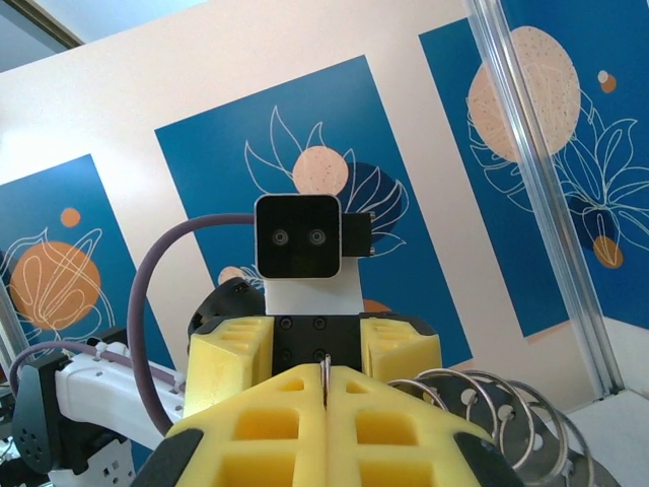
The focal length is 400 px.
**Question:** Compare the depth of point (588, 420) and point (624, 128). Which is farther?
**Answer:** point (588, 420)

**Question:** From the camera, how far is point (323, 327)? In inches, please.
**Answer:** 7.3 inches

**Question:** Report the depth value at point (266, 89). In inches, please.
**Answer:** 28.8 inches

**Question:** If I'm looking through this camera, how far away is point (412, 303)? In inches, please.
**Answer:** 29.9 inches

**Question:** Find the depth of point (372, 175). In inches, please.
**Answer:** 29.4 inches

